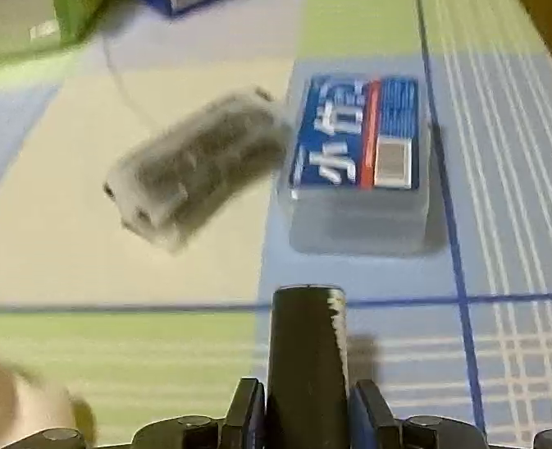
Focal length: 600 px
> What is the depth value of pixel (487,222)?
That's 24cm.
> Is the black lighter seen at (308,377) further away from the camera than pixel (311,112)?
No
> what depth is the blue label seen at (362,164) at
Close to 23cm.
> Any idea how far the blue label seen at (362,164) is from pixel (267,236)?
I get 5cm.
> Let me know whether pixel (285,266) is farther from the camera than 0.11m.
Yes
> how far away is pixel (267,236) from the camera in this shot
It's about 25cm away.
